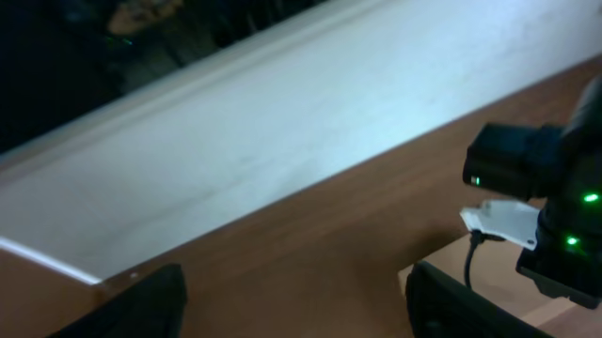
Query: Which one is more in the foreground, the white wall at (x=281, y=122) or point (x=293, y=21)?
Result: point (x=293, y=21)
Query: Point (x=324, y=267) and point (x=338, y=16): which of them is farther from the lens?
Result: point (x=324, y=267)
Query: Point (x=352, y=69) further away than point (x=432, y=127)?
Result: no
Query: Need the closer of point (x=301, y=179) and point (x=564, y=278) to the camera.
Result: point (x=564, y=278)
